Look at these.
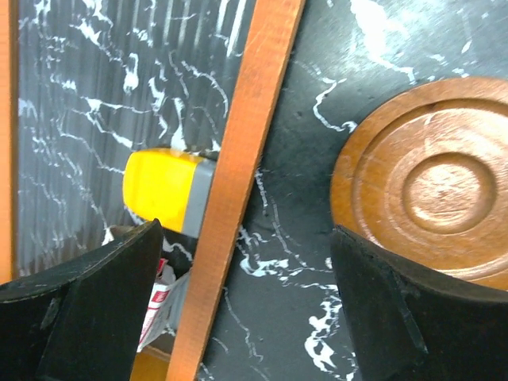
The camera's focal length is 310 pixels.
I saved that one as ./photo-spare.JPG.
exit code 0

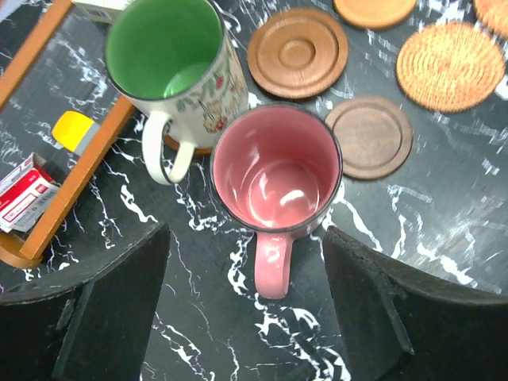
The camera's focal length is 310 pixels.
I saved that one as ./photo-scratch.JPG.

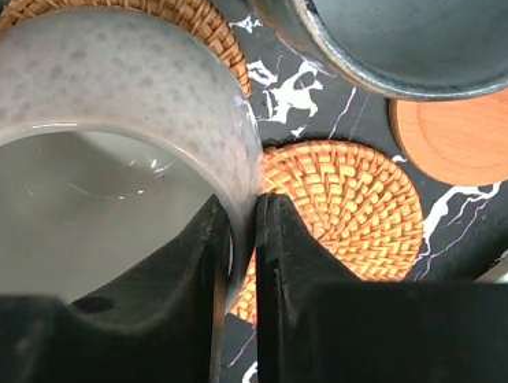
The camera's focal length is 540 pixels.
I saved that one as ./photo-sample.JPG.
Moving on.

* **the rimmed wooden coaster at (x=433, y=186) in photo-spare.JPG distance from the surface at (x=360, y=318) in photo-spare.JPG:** 8 centimetres
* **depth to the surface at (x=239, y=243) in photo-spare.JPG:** 20 centimetres
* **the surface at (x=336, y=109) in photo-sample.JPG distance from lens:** 22 centimetres
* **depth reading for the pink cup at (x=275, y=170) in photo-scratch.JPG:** 32 centimetres
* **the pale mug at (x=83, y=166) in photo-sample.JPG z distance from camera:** 20 centimetres
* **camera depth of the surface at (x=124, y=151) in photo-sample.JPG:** 20 centimetres
